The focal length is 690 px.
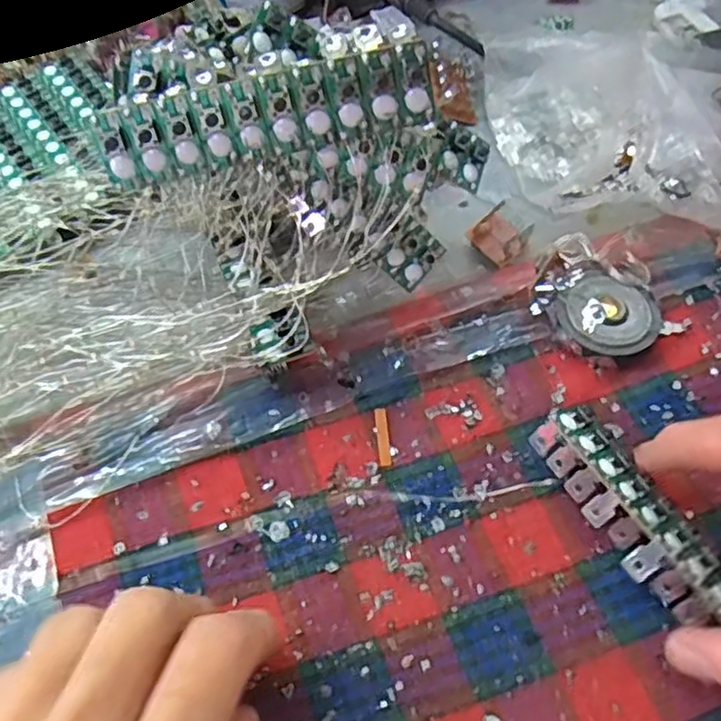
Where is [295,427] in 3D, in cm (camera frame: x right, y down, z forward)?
(-2.3, 2.4, 24.6)

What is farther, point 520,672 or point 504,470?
point 504,470

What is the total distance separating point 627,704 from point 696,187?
0.185 metres

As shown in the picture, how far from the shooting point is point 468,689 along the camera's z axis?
0.201 metres

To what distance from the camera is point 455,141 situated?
0.244 m

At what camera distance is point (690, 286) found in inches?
10.89

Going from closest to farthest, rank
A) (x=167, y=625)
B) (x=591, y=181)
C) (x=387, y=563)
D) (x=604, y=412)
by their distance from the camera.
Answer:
(x=167, y=625) → (x=387, y=563) → (x=604, y=412) → (x=591, y=181)

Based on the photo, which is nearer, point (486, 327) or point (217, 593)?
point (217, 593)

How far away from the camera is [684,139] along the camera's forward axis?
263 millimetres

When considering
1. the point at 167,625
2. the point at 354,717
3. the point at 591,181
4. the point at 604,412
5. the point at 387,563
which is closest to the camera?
the point at 167,625

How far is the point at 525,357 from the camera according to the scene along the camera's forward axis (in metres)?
0.260

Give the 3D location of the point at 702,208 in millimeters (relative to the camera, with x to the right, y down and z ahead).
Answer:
(131, -58, 263)

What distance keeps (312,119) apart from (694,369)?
16.7cm

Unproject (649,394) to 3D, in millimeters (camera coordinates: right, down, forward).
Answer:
(105, 12, 250)

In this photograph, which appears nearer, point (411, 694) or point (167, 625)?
point (167, 625)

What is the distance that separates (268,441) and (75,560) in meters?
0.073

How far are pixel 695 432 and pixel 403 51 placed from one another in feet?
0.431

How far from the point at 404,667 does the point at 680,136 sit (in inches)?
8.55

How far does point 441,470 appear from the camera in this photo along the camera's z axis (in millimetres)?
236

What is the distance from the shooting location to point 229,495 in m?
0.234

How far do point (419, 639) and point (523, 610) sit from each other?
3.4 centimetres

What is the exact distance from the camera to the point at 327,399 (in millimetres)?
252

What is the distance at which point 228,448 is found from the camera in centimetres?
24.2
